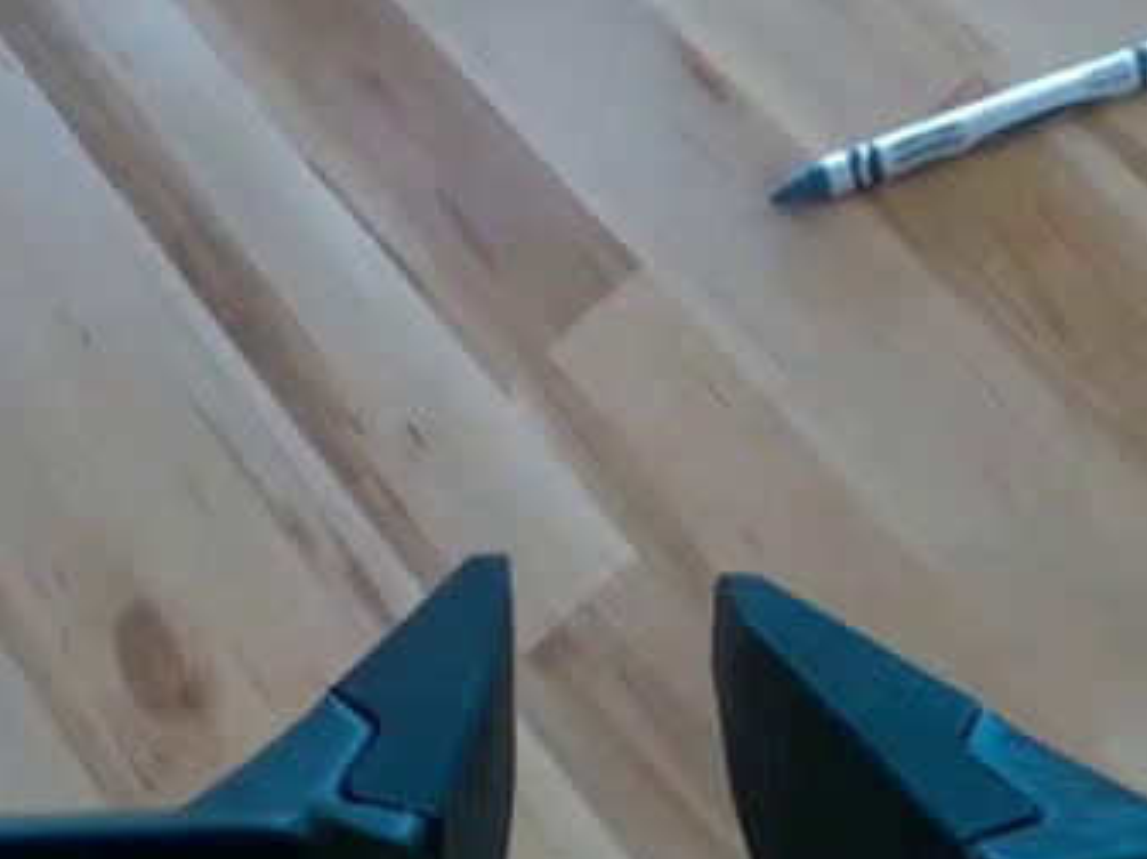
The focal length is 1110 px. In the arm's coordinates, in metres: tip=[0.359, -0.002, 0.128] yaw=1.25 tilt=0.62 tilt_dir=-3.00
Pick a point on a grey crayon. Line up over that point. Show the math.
Grey crayon: pixel (991, 118)
Going straight down, the gripper lands at: (777, 622)
Error right in the image: about 0.049 m
Error up in the image: about 0.106 m
Image right, in the arm's axes = (cos(yaw), sin(yaw)) = (cos(1.25), sin(1.25)) = (0.315, 0.949)
Image up, in the arm's axes = (-sin(yaw), cos(yaw)) = (-0.949, 0.315)
Move = error right * image right + error up * image up = 0.049 * (0.315, 0.949) + 0.106 * (-0.949, 0.315) = (-0.085, 0.080) m
New position = tip + move = (0.359, -0.002) + (-0.085, 0.080) = (0.274, 0.078) m
Length of the move = sqrt((-0.085)^2 + 0.080^2) = 0.117 m
Lined up before the move (within 0.02 m)? 0.117 >= 0.02, so no
